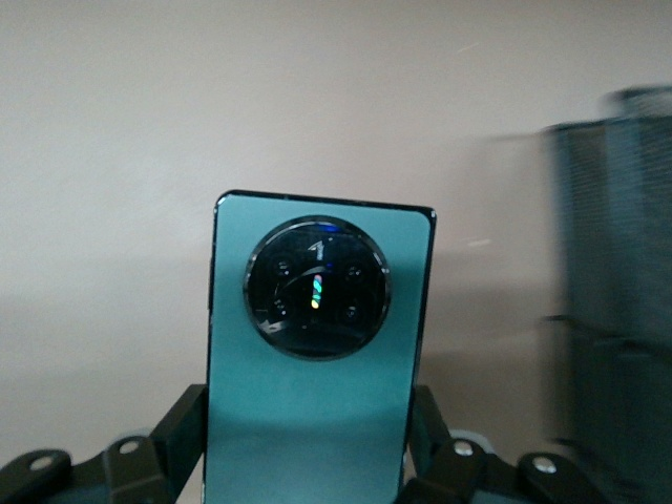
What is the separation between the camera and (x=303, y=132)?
0.280 meters

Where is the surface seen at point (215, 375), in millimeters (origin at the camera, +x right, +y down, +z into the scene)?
(-41, 41, 136)

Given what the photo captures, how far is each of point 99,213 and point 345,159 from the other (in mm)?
173

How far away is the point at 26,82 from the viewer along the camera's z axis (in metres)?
0.273

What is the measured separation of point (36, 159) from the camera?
273 mm

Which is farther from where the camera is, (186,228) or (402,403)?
(186,228)

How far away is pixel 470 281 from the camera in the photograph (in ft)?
0.932

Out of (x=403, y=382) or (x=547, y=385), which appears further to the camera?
(x=547, y=385)

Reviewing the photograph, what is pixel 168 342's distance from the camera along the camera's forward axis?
0.912 feet

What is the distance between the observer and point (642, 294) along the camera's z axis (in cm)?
26.3

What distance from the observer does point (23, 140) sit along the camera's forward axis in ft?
0.895

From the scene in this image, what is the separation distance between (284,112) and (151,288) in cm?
15.1

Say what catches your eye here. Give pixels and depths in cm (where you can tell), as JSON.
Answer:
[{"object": "green phone", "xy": [315, 421], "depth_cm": 13.8}, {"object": "black wire basket", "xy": [614, 295]}]

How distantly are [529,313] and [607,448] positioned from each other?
9.4cm

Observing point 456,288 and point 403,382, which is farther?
point 456,288

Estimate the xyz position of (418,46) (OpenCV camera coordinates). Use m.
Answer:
(0.056, -0.144, 0.282)

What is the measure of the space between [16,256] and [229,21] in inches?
8.53

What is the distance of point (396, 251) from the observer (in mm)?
129
